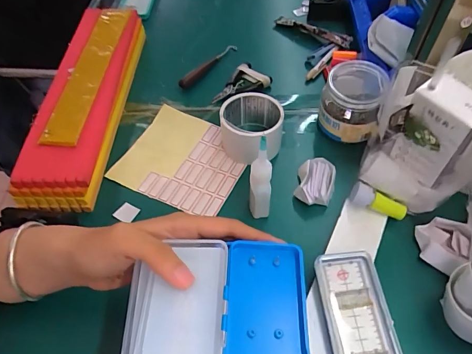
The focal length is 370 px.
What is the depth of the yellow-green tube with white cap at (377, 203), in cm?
39.7
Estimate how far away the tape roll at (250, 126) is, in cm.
45.4
